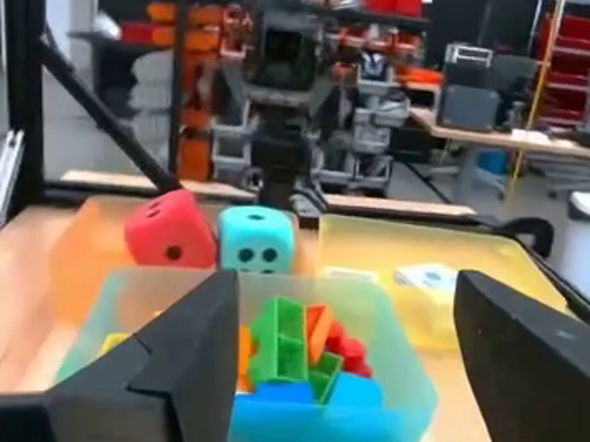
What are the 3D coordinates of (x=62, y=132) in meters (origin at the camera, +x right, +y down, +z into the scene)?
(-1.561, -0.598, 3.615)

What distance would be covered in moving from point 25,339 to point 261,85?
0.34 metres

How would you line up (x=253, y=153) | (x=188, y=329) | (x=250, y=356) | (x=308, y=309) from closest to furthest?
1. (x=188, y=329)
2. (x=250, y=356)
3. (x=308, y=309)
4. (x=253, y=153)

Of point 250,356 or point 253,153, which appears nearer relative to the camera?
point 250,356

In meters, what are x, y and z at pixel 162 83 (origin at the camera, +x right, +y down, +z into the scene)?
(-0.687, -0.711, 2.778)

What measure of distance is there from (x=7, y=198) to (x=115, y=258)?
7.45 inches

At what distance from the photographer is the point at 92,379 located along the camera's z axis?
0.06 m

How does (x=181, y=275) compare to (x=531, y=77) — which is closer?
(x=181, y=275)

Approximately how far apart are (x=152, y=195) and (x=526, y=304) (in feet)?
2.54

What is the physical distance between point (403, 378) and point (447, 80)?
2154 mm

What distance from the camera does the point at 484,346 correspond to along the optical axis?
0.301 feet

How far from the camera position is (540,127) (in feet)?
8.47

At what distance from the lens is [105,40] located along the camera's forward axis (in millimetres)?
4102

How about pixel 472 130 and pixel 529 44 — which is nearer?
pixel 472 130

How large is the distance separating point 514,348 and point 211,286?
5.1 centimetres

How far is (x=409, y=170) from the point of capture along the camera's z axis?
4.19 meters

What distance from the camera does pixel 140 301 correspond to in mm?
491

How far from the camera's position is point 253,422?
34.4cm

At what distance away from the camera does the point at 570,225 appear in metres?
2.14

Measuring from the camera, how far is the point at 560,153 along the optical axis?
7.387 feet

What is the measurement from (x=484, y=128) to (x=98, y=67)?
10.099 ft

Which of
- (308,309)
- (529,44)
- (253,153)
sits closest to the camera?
(308,309)

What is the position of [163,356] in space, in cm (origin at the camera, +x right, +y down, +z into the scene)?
(-1.7, 1.7, 7.0)
